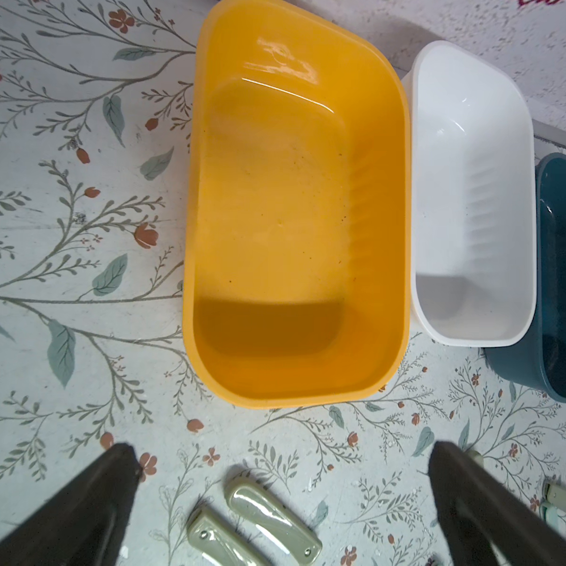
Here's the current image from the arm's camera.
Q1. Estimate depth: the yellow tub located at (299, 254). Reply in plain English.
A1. Seen from the camera, the yellow tub lies at a depth of 26.2 cm.

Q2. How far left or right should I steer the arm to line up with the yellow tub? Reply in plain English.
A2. Taken left-right from the claw, the yellow tub is located 0.6 cm right.

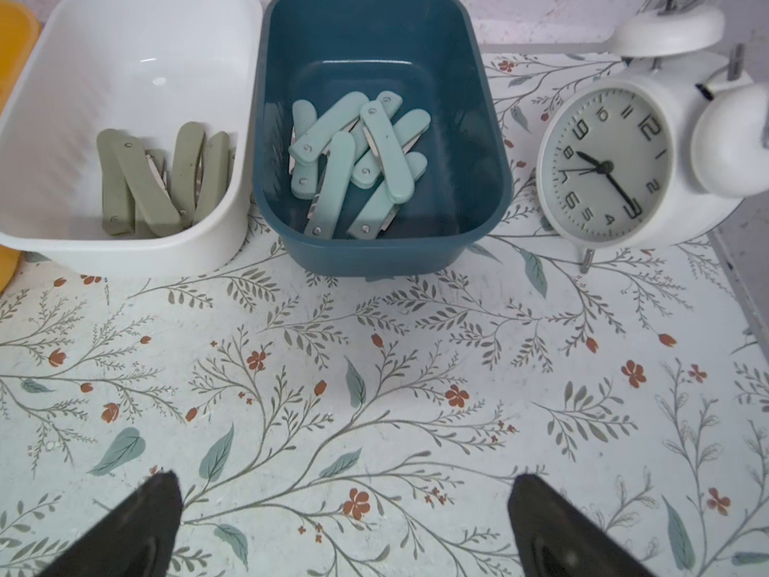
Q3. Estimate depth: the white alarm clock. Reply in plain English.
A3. Seen from the camera, the white alarm clock lies at a depth of 18.1 cm.

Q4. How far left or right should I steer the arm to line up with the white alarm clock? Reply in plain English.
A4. Taken left-right from the claw, the white alarm clock is located 17.2 cm right.

